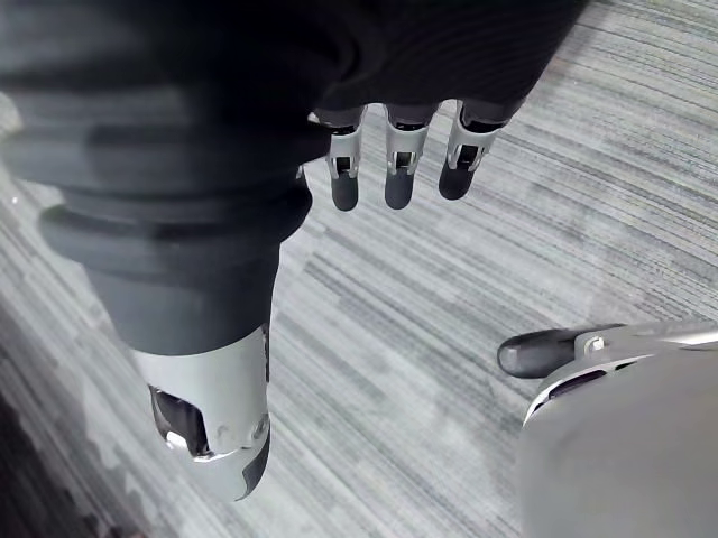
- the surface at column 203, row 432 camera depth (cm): 6.3
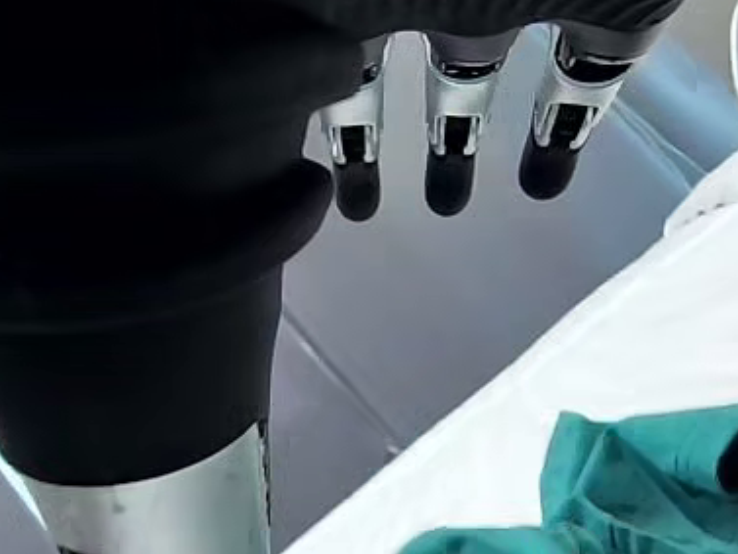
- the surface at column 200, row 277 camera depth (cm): 5.4
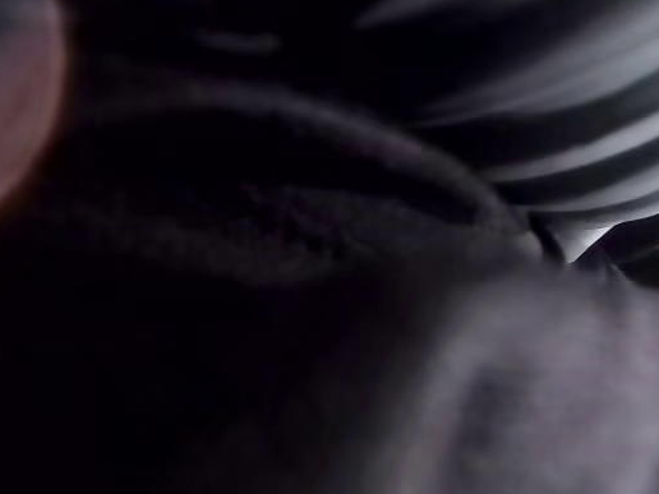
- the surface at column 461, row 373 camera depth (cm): 4.9
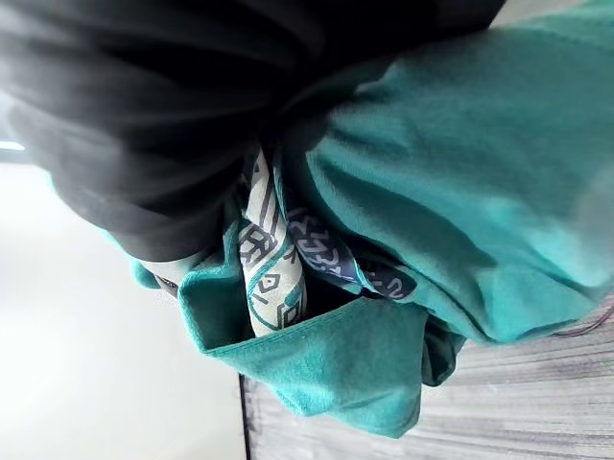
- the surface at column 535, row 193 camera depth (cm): 6.0
